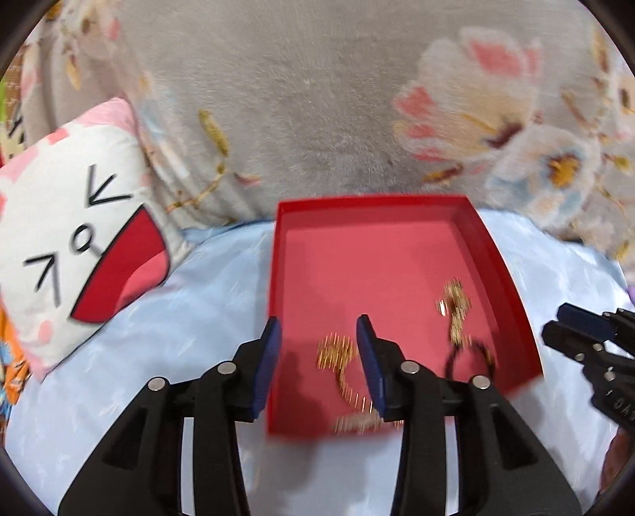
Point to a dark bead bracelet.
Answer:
[472,353]

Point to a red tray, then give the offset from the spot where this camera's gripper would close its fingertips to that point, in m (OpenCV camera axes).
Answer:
(492, 254), offset (0.197, -0.039, 0.094)

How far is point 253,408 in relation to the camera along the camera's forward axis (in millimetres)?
64

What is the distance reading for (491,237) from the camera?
22.5cm

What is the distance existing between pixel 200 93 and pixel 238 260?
0.721ft

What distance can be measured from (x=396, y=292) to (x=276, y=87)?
0.845ft

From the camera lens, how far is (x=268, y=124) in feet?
0.82

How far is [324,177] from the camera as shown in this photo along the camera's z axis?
306 mm

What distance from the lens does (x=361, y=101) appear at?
0.714 ft

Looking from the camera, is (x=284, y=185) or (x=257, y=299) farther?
(x=284, y=185)

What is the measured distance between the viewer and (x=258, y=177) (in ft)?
1.01

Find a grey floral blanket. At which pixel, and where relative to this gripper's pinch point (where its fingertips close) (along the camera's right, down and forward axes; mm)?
[337, 99], offset (21, -203, 89)

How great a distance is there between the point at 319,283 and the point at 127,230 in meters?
0.26

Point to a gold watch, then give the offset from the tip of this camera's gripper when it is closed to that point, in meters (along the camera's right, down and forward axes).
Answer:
(455,305), offset (0.148, 0.017, 0.099)

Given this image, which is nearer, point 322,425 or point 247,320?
point 322,425

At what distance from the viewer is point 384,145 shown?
0.26m

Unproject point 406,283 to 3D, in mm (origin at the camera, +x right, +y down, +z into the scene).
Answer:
(97, 28, 256)

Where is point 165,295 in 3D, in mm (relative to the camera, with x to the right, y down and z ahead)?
(-186, 45, 255)

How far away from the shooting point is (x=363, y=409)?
17.8cm

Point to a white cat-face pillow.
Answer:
(72, 238)

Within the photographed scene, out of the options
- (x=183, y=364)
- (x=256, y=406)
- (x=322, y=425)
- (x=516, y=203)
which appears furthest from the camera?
(x=516, y=203)

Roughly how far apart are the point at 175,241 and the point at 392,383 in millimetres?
357
